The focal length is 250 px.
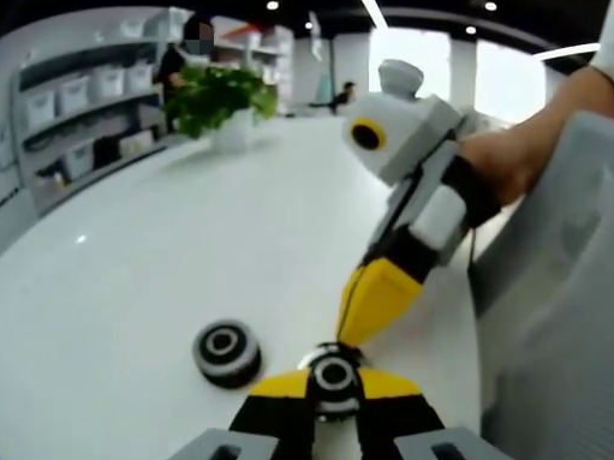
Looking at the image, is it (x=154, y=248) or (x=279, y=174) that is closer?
(x=154, y=248)

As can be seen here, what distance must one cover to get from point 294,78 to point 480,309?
213.23 inches

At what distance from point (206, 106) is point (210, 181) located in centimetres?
31.0

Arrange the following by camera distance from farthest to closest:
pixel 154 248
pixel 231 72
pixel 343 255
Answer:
pixel 231 72, pixel 154 248, pixel 343 255

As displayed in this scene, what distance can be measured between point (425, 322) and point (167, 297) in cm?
21.8

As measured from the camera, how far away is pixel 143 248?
0.284 metres

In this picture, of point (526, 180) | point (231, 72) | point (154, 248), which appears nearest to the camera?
point (526, 180)

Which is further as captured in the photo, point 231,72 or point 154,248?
point 231,72

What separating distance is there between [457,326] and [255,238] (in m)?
0.218

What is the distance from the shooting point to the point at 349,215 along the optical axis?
0.313m

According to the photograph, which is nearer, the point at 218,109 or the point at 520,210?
the point at 520,210

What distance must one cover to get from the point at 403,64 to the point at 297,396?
7.99 inches

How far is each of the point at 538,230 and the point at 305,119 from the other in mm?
1577

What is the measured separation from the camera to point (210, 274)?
22.8 cm

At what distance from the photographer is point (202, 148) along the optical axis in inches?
35.98

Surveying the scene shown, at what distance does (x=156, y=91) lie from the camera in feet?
5.806

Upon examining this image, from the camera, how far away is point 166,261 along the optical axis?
0.254 meters

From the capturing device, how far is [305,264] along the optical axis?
23.2 centimetres

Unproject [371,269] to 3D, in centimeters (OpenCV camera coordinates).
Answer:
(3.2, 2.0, 12.4)

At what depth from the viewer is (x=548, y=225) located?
131 millimetres

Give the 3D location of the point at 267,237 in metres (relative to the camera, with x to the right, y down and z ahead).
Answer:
(-0.044, 0.008, 0.281)

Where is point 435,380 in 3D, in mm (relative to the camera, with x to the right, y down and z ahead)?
(76, 89, 120)

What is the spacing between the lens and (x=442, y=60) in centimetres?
355.2
